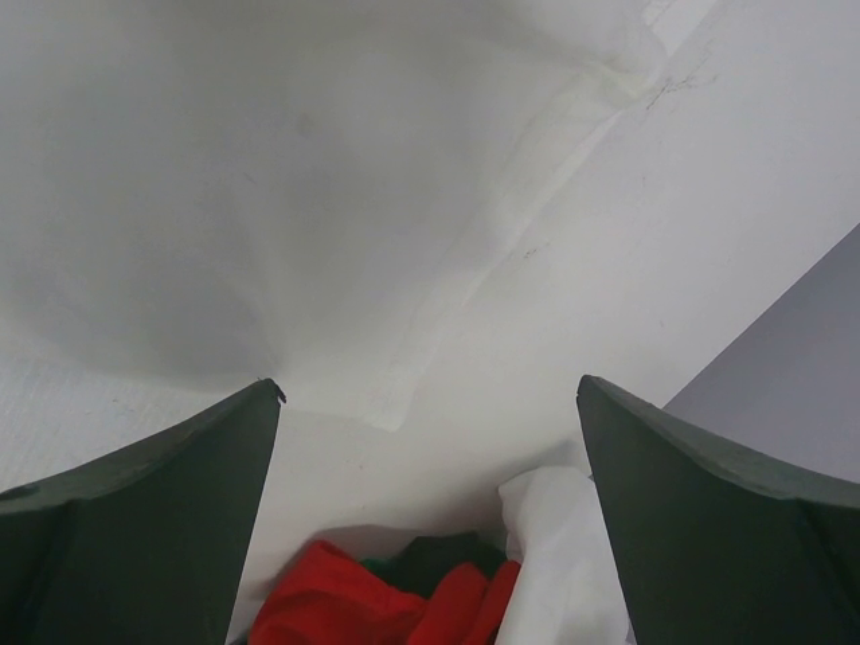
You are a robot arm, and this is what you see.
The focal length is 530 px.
> If you stood where the camera is, facing the same way, which way, right or left, would you turn your head to look straight at the white cloth seen at (276, 188)?
left
> Should a rope on the white cloth seen at (276, 188) be pulled rightwards to centre it in the frame?
yes
